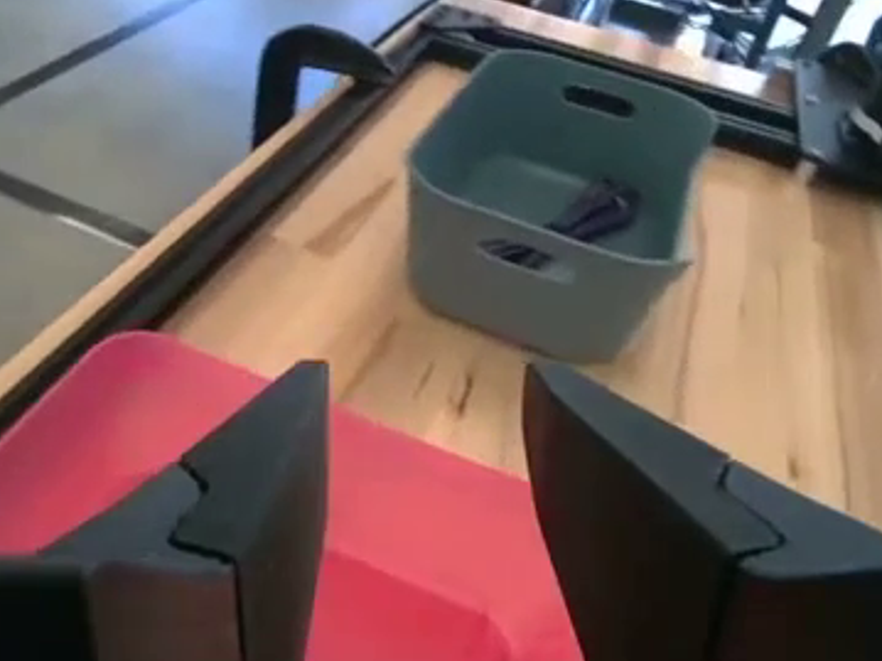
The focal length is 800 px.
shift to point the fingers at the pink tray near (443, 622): 0.8 inches to the right and 6.5 inches down
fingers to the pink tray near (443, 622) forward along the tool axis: 5.1 inches
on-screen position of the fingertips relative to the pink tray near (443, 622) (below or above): above
